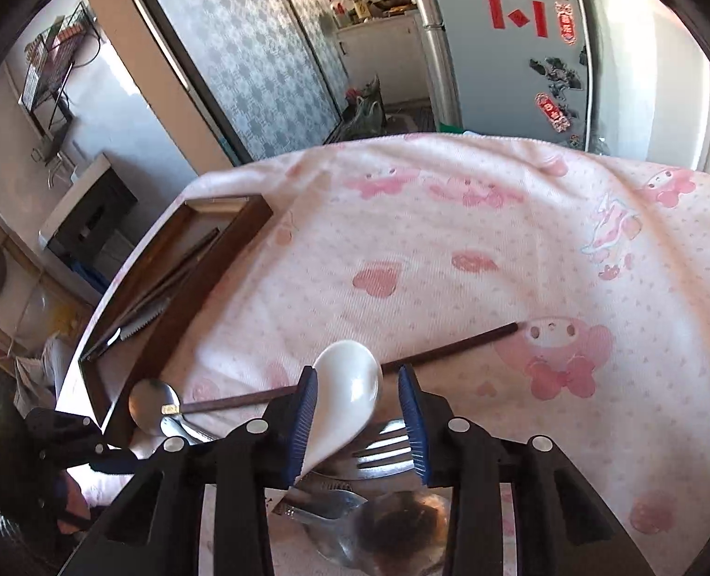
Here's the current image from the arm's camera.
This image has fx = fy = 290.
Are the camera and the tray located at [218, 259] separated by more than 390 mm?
No.
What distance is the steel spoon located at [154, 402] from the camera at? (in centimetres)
16.5
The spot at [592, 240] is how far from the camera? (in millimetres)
140
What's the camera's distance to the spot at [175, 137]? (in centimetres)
56.9
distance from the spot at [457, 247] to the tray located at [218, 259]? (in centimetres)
19.8
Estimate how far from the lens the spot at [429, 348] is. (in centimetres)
14.5
